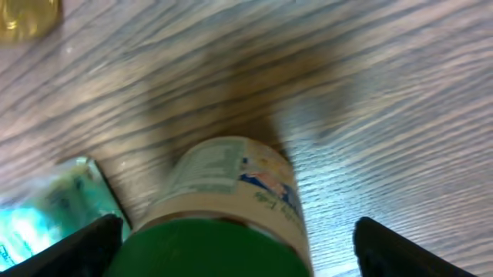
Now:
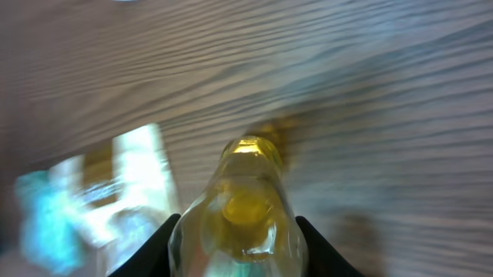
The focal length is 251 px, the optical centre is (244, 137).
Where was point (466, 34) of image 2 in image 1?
out of view
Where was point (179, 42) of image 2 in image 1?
out of view
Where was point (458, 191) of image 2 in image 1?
out of view
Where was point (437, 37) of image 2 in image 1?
out of view
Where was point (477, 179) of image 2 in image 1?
out of view
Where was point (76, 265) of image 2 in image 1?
out of view
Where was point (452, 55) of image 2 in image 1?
out of view
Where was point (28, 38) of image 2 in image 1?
out of view
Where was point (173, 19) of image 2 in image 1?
out of view
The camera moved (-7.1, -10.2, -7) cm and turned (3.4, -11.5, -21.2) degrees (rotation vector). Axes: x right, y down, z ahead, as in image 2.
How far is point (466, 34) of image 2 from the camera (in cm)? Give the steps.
In image 1: out of view, so can't triangulate
Estimated depth ≈ 13.4 cm
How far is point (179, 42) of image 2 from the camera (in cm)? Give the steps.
In image 1: out of view, so can't triangulate
Estimated depth ≈ 20.3 cm
